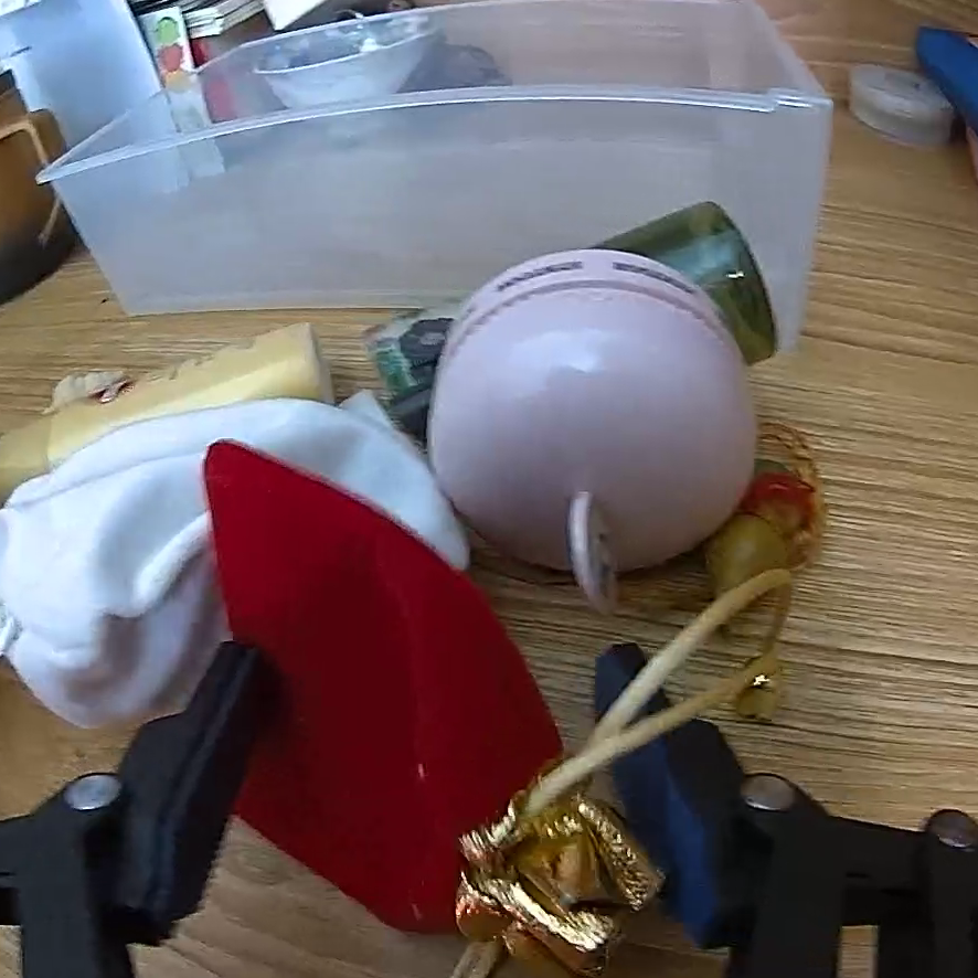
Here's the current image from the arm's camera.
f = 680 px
Q: Given that the white drawstring bag located at <102, 556> won't move, must the pink round case located at <592, 412> go left or right to reach it?
Options: right | left
A: left
Q: Which is it in the photo: is the red velvet pouch to the left or to the right of the white drawstring bag located at <102, 556>?
Options: right | left
A: right
Q: Would the robot find the pink round case located at <592, 412> narrow enough for its fingers, which open to 0.03 metres?
Options: Yes | No
A: No
Q: The red velvet pouch remains still. In the picture, must the white drawstring bag located at <102, 556> travel down or up to get to it?
Options: down | up
A: down
